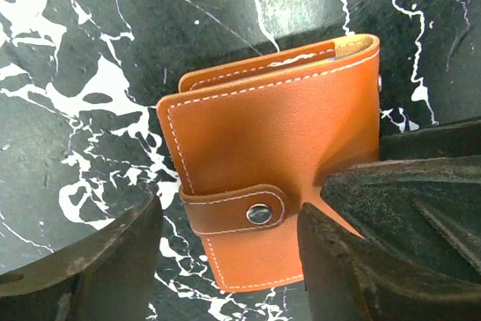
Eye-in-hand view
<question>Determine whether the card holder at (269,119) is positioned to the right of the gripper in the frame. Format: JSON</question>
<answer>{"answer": true}</answer>
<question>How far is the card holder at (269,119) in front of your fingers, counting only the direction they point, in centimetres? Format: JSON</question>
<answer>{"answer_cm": 1.1}</answer>
